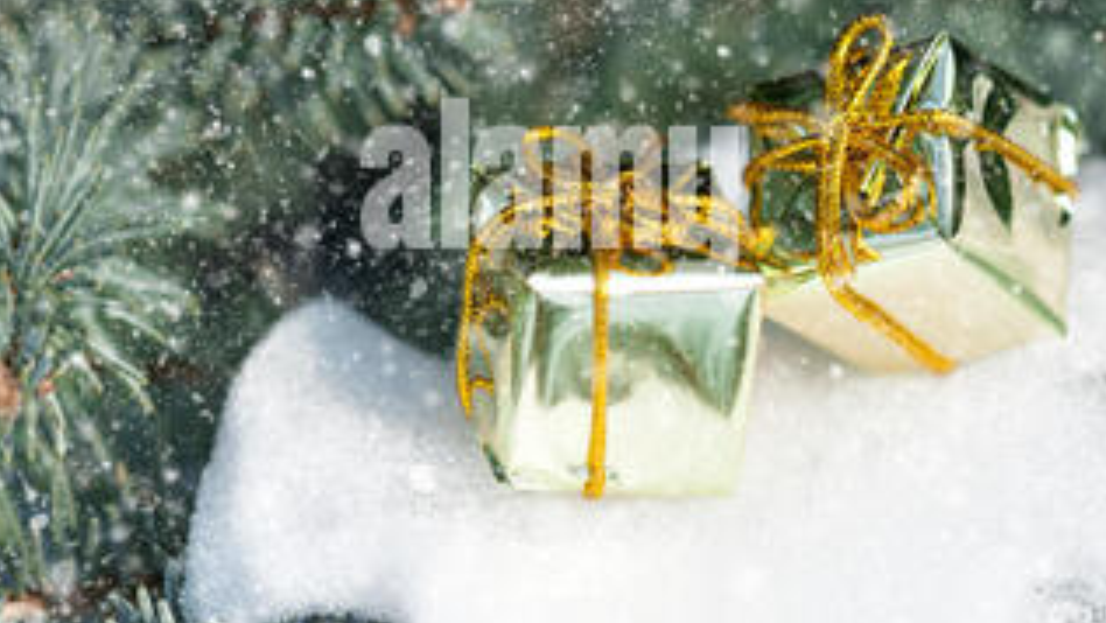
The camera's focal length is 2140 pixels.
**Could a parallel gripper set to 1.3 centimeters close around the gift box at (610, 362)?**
No.

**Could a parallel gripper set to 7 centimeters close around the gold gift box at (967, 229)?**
Yes.

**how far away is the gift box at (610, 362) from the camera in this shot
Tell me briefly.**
Along the camera's viewing axis, the gift box at (610, 362) is 20.2 centimeters out.

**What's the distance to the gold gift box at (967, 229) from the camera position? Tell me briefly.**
The z-distance from the camera to the gold gift box at (967, 229) is 20.3 centimeters.

